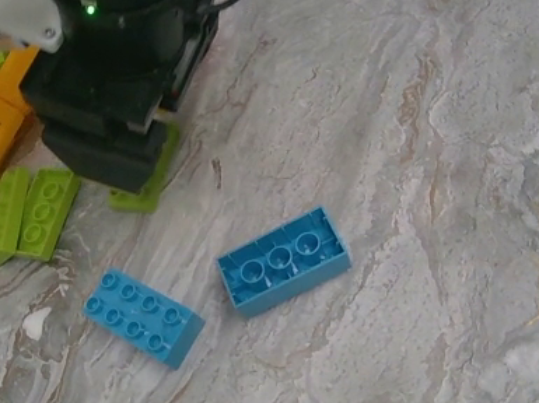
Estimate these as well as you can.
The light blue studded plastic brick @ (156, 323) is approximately 3.0 cm in width.
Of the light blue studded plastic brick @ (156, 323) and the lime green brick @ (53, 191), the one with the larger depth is the lime green brick.
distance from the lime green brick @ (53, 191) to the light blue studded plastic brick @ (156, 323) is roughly 13.6 cm
